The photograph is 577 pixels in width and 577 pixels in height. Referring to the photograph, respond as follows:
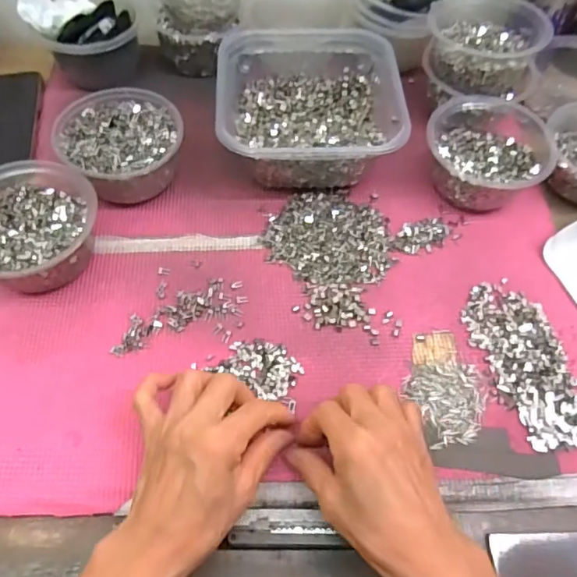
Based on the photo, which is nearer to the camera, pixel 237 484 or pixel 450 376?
pixel 237 484

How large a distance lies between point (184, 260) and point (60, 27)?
29.4cm

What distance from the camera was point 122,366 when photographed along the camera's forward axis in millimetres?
413

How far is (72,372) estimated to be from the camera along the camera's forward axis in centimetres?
40.8

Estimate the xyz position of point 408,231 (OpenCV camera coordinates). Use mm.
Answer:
(114, -53, 488)

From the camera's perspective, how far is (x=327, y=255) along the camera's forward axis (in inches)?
18.34

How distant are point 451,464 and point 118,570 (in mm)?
238

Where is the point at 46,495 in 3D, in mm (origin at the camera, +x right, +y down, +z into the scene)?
(-169, 145, 361)

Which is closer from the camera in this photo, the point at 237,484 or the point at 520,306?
the point at 237,484

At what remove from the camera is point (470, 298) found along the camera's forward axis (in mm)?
455

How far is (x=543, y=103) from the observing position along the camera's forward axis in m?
0.59

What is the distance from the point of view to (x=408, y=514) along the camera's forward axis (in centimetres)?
29.5

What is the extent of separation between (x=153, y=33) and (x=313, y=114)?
209mm

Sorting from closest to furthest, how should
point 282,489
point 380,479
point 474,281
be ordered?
point 380,479 → point 282,489 → point 474,281

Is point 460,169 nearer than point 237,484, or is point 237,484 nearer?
point 237,484

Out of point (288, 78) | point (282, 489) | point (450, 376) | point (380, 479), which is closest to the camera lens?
point (380, 479)

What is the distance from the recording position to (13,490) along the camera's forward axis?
360mm

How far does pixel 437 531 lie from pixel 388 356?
155 millimetres

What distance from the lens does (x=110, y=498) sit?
14.35 inches

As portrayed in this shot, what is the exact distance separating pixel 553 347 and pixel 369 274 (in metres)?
0.16

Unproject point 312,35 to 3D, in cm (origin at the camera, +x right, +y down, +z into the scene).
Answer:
(2.5, -26.6, 54.3)

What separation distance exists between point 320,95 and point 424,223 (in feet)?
0.60

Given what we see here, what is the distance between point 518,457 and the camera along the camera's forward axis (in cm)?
38.5
